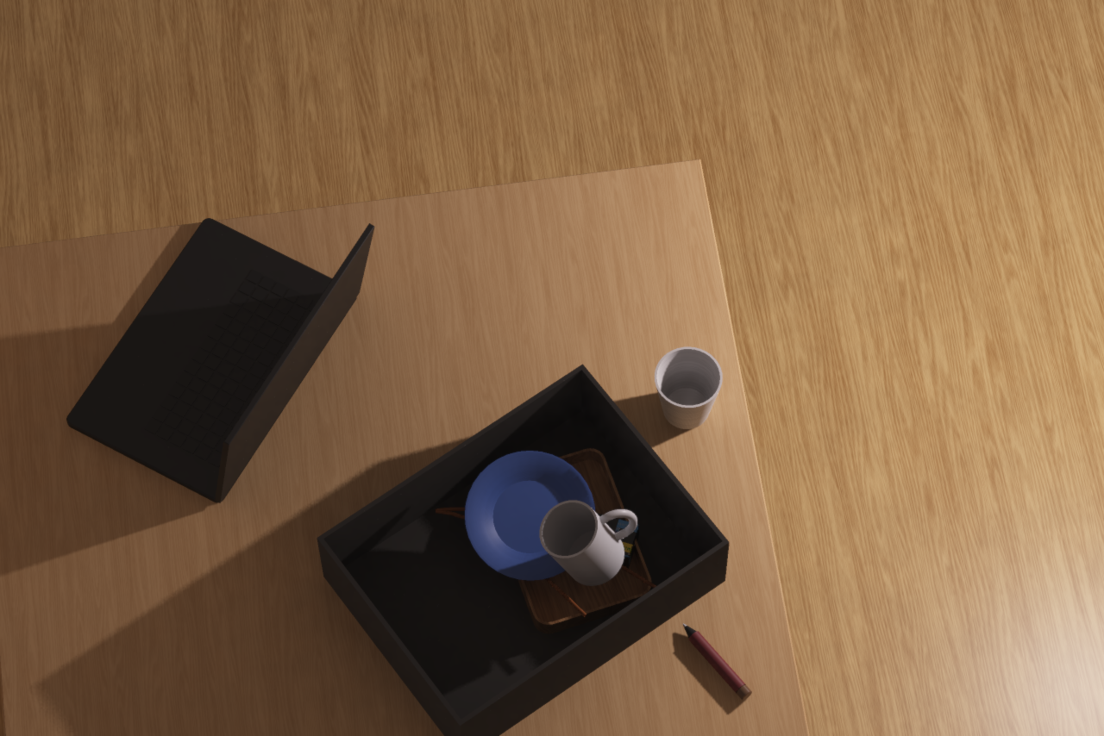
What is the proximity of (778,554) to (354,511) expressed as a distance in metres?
0.891

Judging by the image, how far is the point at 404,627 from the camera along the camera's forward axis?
4.034 metres

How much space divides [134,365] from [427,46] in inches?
45.67

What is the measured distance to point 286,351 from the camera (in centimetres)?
396.6

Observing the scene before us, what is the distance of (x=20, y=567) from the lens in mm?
4076

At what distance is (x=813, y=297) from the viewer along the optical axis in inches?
195.67

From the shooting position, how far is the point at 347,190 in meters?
5.059

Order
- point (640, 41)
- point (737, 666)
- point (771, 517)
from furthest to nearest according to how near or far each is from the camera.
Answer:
point (640, 41) → point (771, 517) → point (737, 666)

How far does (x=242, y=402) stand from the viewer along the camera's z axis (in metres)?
4.163

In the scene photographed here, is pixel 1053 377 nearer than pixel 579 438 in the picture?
No

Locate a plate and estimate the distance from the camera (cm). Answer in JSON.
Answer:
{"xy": [520, 511], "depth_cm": 403.0}

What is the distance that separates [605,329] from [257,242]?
470 millimetres

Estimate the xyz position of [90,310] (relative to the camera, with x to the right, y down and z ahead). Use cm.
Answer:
(-59.8, -7.4, 423.9)

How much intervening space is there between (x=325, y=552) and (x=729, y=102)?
1.437 meters

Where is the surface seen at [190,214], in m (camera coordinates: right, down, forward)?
(-0.558, -0.238, 5.042)

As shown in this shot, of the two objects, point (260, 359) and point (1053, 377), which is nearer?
point (260, 359)

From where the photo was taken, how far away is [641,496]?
4.112 meters

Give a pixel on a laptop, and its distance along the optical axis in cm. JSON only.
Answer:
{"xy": [216, 357], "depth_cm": 419.4}

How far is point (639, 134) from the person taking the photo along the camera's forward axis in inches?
200.86
